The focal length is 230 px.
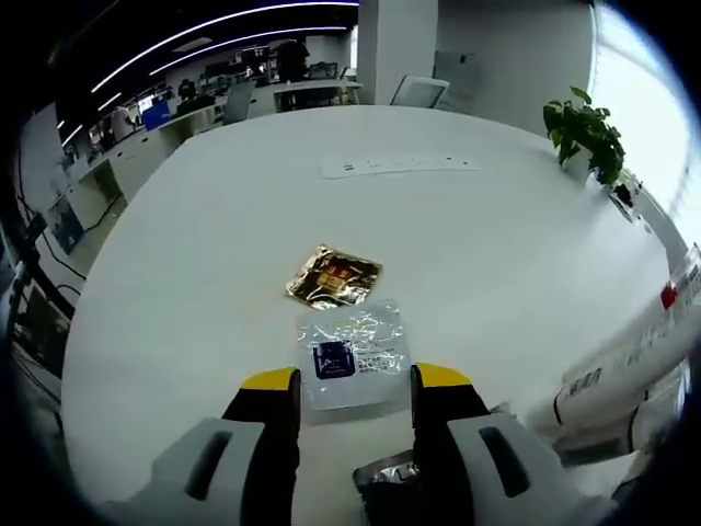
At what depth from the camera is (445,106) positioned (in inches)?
102.61

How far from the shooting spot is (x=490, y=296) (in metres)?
0.185

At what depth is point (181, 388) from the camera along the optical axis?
0.122 m

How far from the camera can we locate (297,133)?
479 mm

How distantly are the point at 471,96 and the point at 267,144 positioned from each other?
9.926ft

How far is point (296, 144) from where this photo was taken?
42.5cm

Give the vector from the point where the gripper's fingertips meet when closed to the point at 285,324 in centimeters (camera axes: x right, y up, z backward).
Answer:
(-5.2, 0.2, -4.4)

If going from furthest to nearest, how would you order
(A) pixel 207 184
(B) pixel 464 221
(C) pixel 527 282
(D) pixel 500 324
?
(A) pixel 207 184 > (B) pixel 464 221 > (C) pixel 527 282 > (D) pixel 500 324

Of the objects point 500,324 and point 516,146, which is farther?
point 516,146

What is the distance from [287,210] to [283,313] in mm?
138

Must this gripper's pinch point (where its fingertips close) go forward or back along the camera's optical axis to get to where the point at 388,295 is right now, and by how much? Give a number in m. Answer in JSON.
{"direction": "forward", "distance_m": 0.062}

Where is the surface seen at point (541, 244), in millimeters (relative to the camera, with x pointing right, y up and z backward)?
(247, 23, -234)

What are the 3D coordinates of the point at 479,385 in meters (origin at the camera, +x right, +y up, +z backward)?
(0.090, -0.089, -0.133)

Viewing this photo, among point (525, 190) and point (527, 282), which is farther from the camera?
point (525, 190)

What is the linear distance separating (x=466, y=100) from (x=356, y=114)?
2736mm

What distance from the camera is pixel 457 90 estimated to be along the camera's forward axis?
227.2 cm

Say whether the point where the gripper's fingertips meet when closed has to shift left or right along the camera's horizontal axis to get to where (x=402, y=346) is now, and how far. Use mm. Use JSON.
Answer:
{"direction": "right", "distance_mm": 29}

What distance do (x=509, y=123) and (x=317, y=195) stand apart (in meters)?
2.770

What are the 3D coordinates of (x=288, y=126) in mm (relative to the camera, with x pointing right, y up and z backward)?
(-183, 367, -532)

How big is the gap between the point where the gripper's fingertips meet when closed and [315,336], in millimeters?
22

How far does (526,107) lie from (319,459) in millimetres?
2899

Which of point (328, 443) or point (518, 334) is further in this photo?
point (518, 334)

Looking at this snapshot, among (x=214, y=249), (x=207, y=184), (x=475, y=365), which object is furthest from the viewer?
(x=207, y=184)

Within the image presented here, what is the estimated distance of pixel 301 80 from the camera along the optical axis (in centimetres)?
271.0

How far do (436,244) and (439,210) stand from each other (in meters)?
0.064

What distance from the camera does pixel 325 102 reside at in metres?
2.731

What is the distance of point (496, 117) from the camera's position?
1949 millimetres
